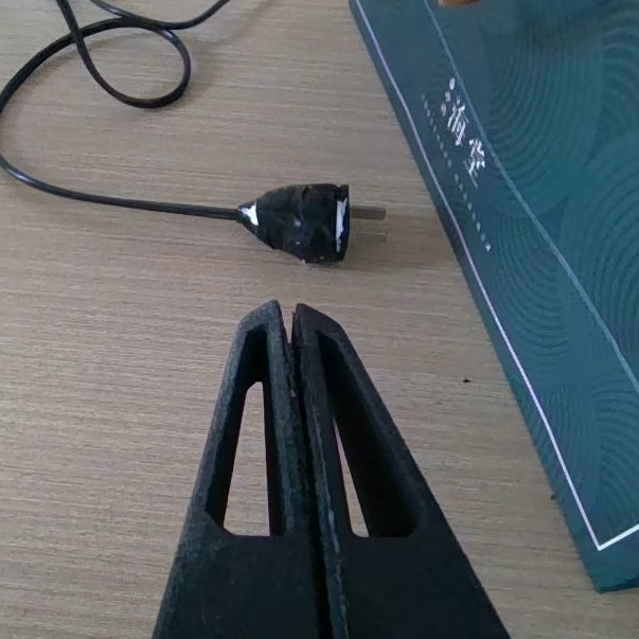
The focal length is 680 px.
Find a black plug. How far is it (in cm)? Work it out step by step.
Location: (296, 216)
Endpoints: (311, 184), (311, 262)
Size in the image = 262 - 184 = 78 px
True size ≈ 2.9 cm
Distance = focal length × true size / size in the image = 680 × 2.9 / 78 = 25.3 cm
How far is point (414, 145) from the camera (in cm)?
29.5
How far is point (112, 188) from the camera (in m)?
0.29
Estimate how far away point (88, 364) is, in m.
0.25
